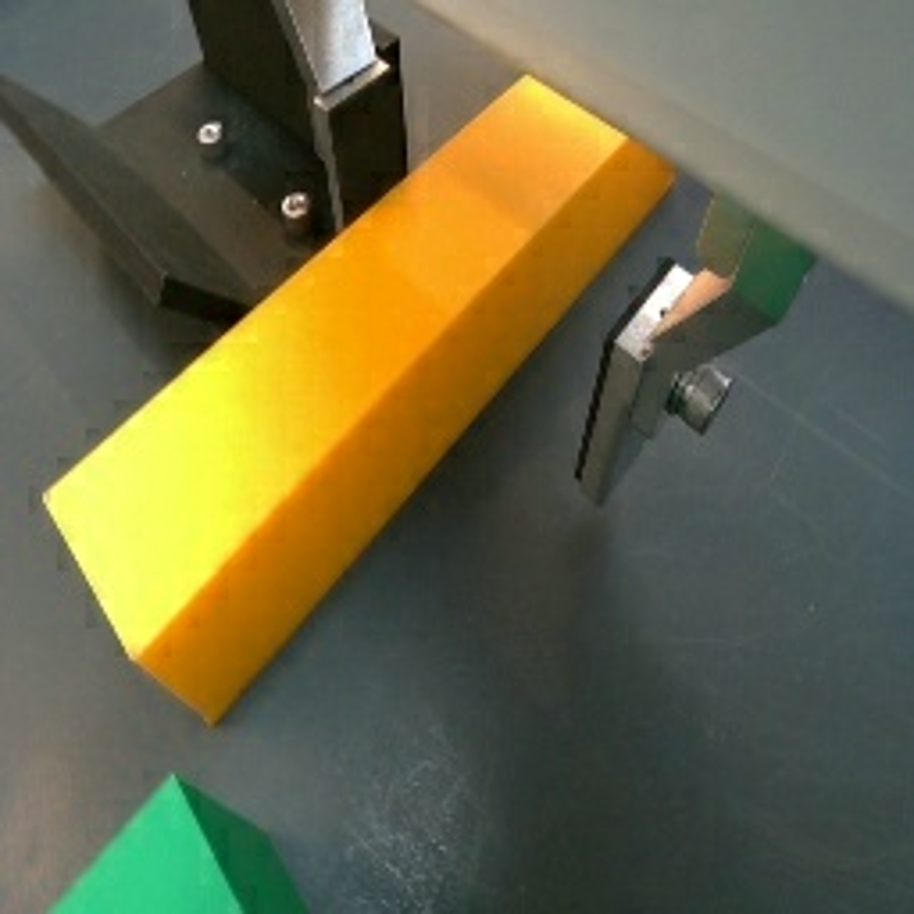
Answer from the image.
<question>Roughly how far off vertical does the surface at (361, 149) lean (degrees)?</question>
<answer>Around 8°.</answer>
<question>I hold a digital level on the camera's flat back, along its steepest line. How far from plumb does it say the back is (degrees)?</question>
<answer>Around 56°.</answer>
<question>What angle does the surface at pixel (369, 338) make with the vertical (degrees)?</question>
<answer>Around 89°.</answer>
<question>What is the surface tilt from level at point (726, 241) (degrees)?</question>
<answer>Around 89°.</answer>
